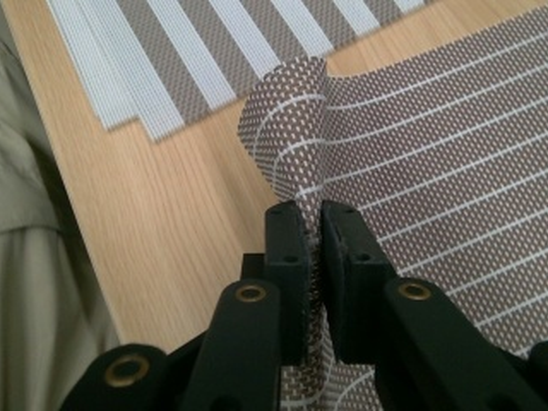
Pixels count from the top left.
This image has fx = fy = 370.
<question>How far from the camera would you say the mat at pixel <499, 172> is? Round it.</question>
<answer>5 in</answer>
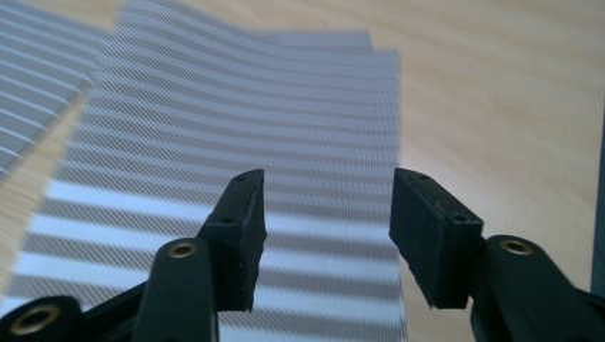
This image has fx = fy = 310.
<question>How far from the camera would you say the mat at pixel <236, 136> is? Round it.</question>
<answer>9 in</answer>
